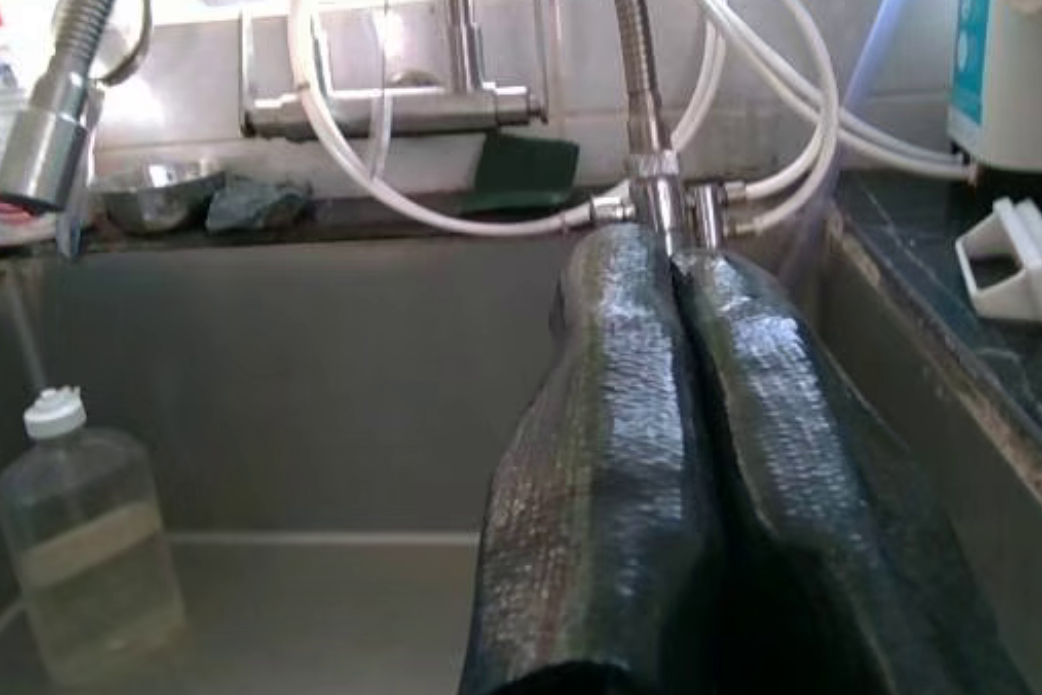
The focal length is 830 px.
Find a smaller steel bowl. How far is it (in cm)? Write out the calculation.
Pixel: (149, 200)
Edge pixels: (105, 208), (222, 184)
Size in the image = √((222 − 105)² + (208 − 184)²) = 119 px
Physical size ≈ 7.6 cm
Depth = focal length × physical size / size in the image = 830 × 7.6 / 119 = 53.0 cm
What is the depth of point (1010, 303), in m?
0.289
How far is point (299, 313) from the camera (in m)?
0.514
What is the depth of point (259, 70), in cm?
52.6
